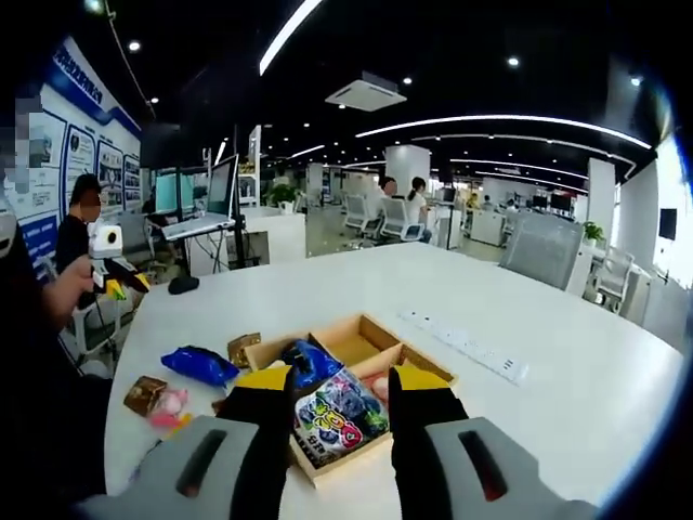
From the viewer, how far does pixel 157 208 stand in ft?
3.750

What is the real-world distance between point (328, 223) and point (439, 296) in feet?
14.458

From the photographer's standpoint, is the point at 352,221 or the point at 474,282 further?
the point at 352,221

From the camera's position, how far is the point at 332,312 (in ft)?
1.529

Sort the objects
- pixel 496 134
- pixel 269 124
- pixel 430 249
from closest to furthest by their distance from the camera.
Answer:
pixel 430 249
pixel 496 134
pixel 269 124

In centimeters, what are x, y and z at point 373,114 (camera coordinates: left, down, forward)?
(-60.6, -297.2, 378.4)

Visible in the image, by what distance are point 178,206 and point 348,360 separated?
1578 mm

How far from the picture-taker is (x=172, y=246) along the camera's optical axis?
286.9cm

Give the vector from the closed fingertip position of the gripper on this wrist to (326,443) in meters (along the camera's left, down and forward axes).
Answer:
(0.026, 0.109, 0.034)

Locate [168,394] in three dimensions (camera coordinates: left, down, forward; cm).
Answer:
(22.2, 16.7, 19.1)

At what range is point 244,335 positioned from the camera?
0.354 meters

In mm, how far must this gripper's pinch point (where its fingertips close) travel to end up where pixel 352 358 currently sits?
218

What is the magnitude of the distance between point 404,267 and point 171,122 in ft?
5.966

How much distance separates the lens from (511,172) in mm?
4293

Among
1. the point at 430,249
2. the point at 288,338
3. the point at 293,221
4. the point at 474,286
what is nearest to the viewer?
the point at 288,338

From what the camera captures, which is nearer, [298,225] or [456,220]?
[298,225]

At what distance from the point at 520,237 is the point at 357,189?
464.9 cm

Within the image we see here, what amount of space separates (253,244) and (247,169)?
164.5 centimetres

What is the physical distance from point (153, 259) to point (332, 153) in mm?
4485

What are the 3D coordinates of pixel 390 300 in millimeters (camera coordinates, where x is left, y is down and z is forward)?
(-112, 84, 519)

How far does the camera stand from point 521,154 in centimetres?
392.4

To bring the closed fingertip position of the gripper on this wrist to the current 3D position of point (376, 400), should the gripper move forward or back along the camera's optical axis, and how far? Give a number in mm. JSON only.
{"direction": "forward", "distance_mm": 72}

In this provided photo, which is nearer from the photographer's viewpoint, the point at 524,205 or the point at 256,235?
the point at 256,235

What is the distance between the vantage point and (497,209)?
14.152 feet

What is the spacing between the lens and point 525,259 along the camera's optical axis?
87.3 cm

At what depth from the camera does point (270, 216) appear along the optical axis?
80.05 inches

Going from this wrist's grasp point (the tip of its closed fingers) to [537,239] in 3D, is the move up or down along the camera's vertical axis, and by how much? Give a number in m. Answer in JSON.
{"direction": "up", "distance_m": 0.177}
